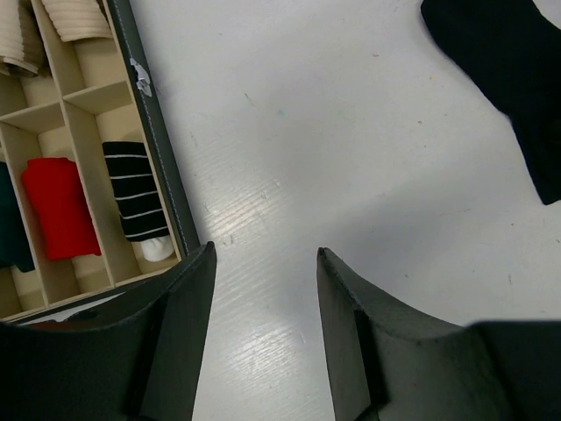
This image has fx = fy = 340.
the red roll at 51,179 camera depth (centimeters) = 28.2
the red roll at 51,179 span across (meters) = 0.039
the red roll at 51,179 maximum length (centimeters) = 8.6
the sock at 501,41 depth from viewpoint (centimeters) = 31.3
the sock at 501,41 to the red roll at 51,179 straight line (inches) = 16.4
